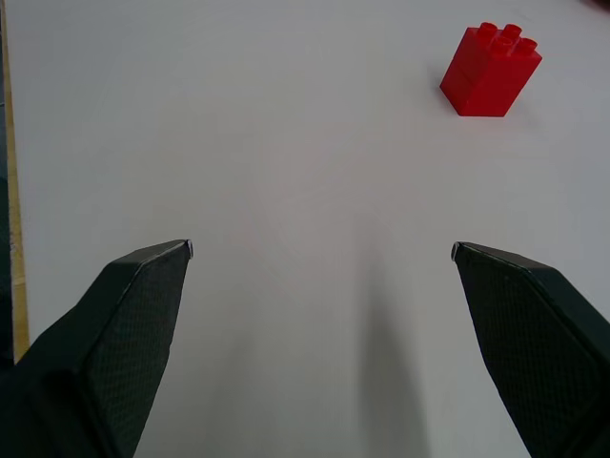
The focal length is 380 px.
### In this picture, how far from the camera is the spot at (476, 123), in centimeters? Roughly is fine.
22 cm

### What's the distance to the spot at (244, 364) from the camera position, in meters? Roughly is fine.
0.11 m

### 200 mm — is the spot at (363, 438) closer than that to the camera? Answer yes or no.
yes

